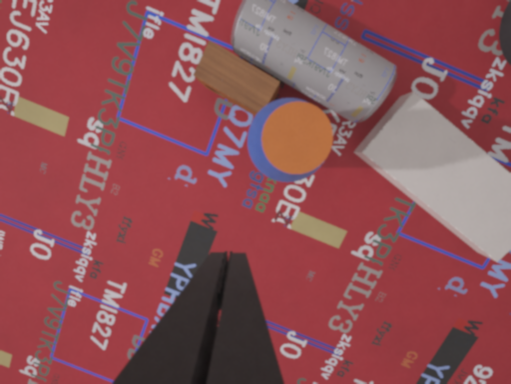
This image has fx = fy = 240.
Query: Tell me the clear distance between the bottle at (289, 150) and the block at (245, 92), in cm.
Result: 0.4
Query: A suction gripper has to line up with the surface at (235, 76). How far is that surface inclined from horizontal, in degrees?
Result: 0
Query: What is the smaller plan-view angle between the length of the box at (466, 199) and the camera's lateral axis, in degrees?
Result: 38
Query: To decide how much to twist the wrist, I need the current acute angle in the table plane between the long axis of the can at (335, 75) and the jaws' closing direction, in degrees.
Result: 29
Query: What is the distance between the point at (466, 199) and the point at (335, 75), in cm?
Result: 17.1
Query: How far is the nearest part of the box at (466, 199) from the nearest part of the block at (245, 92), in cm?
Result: 9.6
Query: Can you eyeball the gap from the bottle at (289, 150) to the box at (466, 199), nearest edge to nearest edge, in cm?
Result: 5.0
